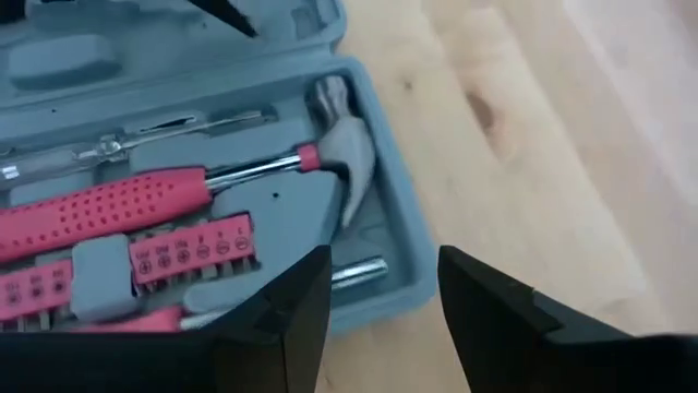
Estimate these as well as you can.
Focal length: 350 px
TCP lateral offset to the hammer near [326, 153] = left by 2.1 cm
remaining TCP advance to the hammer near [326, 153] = 6.2 cm
